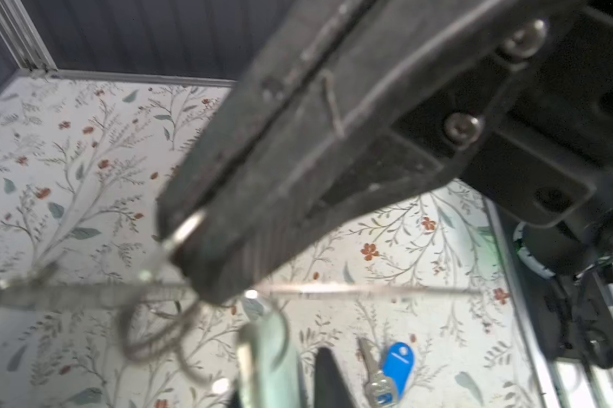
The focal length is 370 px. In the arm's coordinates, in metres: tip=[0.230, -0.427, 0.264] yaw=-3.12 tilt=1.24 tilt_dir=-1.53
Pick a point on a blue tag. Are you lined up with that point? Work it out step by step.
Blue tag: at (400, 357)
Going straight down, the gripper lands at: (284, 372)
Error right in the picture ~ 0.087 m
Error up in the picture ~ 0.074 m
Picture right, in the arm's axes = (cos(yaw), sin(yaw)) = (cos(-3.12), sin(-3.12)) = (-1.000, -0.022)
Picture up, in the arm's axes = (-sin(yaw), cos(yaw)) = (0.022, -1.000)
Move = error right * picture right + error up * picture up = 0.087 * (-1.000, -0.022) + 0.074 * (0.022, -1.000) = (-0.085, -0.076) m
New position = tip + move = (0.230, -0.427) + (-0.085, -0.076) = (0.145, -0.503) m
Length of the move = sqrt((-0.085)**2 + (-0.076)**2) = 0.114 m
Lined up (within 0.02 m)? 0.114 >= 0.02, so no
